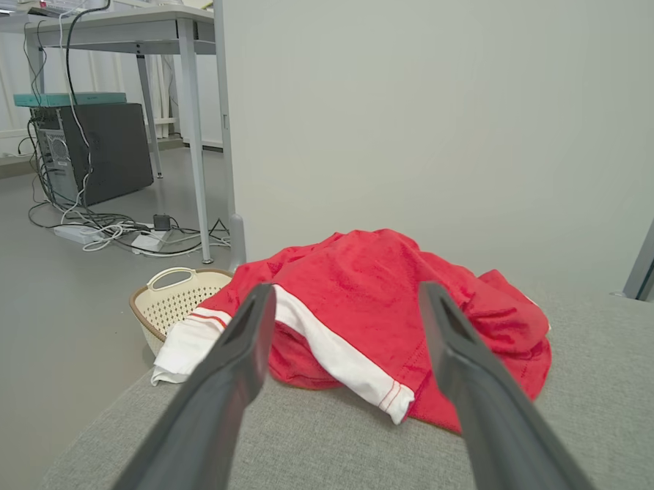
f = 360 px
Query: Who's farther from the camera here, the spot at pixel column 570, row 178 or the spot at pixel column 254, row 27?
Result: The spot at pixel column 254, row 27
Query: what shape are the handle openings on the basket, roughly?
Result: a rounded oval
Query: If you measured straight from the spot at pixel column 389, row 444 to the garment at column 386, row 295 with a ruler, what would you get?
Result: About 11.6 cm
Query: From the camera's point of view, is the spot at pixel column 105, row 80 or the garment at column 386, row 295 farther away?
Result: The spot at pixel column 105, row 80
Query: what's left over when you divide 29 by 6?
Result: a remainder of 5
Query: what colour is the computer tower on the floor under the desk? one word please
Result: black
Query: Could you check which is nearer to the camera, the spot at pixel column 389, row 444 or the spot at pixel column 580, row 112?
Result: The spot at pixel column 389, row 444
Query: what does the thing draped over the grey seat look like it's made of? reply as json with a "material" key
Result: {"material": "fabric"}
